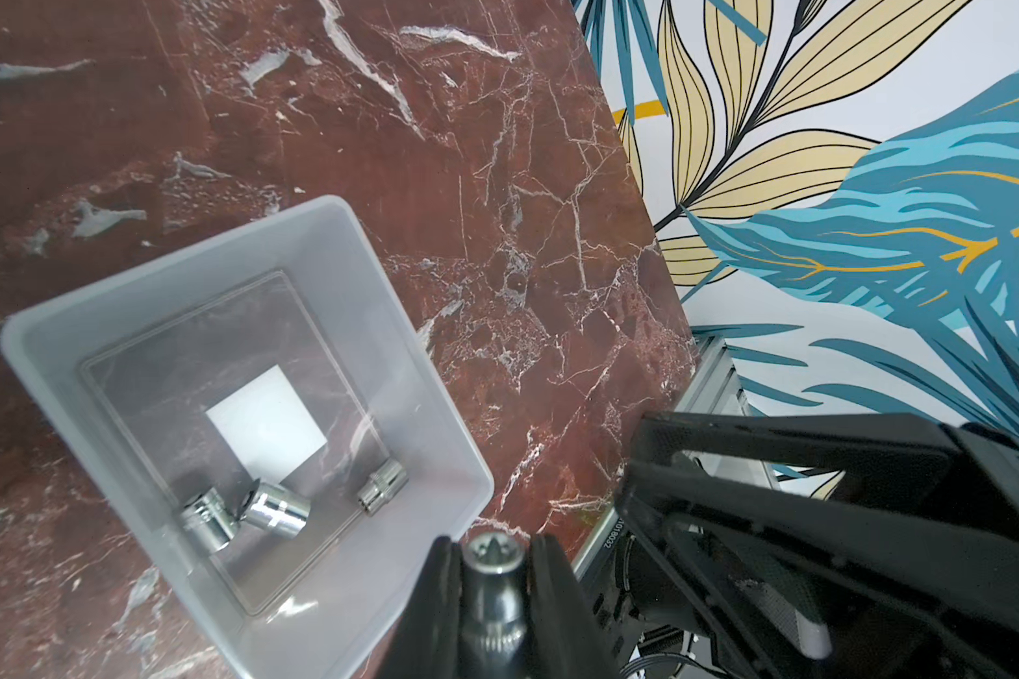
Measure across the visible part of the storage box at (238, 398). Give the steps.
Actual span ≈ 14.6 cm
Opposite edges: (164, 257), (372, 651)
Span in the image = √((372 − 164)² + (651 − 257)²) = 446 px
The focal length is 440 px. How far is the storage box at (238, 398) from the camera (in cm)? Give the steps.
Depth = focal length × actual span ÷ span in the image = 440 × 14.6 ÷ 446 = 14.4 cm
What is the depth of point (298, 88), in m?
0.252
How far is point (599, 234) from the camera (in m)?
0.430
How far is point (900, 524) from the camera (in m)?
0.093
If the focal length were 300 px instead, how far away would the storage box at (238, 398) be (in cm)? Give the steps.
Depth = focal length × actual span ÷ span in the image = 300 × 14.6 ÷ 446 = 9.8 cm
